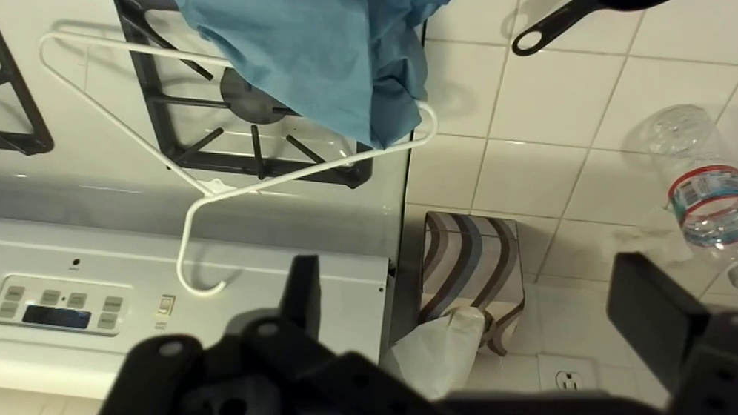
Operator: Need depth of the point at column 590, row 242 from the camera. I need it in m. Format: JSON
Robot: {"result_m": 0.692}
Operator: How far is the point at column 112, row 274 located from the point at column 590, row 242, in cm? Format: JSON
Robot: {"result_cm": 56.9}
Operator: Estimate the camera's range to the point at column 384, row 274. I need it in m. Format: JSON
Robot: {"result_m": 0.595}
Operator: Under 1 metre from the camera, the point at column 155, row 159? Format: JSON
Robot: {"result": true}
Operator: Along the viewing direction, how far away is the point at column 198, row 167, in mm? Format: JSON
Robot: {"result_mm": 690}
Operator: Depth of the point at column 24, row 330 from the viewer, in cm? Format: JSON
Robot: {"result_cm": 56.5}
